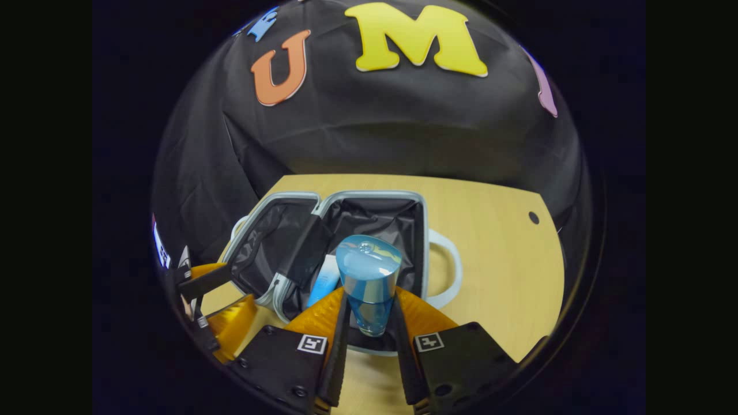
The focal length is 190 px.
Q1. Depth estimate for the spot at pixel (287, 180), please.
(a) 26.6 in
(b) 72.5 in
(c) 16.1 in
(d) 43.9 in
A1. a

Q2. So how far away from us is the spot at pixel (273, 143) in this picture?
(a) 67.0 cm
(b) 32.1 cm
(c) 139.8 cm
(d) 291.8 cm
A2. a

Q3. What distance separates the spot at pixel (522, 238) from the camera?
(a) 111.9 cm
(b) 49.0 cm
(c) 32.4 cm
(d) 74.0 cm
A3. c

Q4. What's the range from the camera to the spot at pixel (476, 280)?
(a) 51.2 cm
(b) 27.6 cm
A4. b

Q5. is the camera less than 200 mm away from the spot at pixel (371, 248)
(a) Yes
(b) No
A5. a

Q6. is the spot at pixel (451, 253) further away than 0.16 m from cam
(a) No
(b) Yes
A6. b

